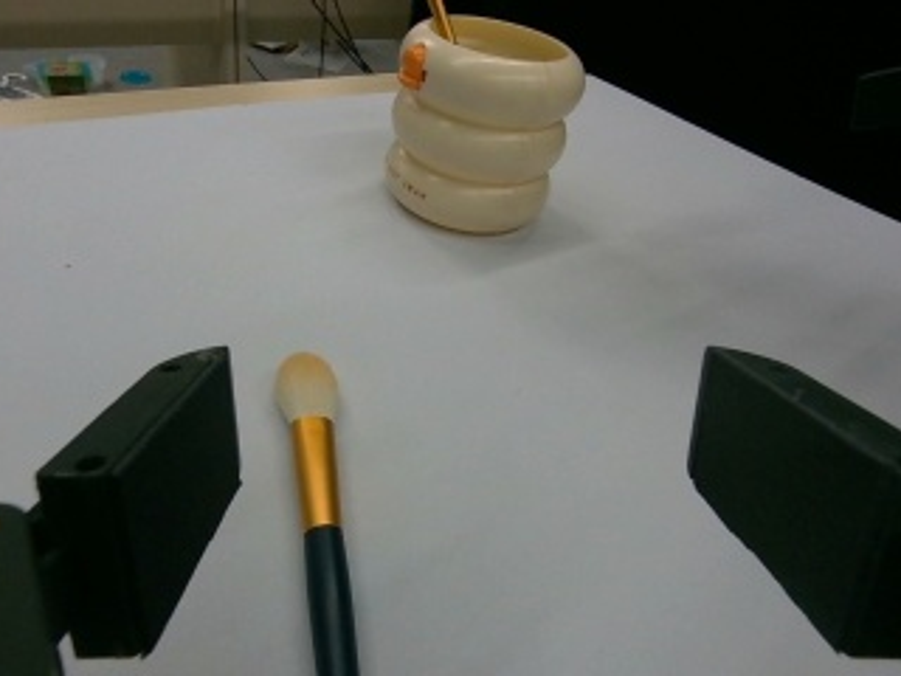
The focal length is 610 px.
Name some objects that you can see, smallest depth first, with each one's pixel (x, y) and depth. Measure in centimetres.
makeup brush: [305, 390]; 23.3 cm
cream ceramic cup: [477, 119]; 31.5 cm

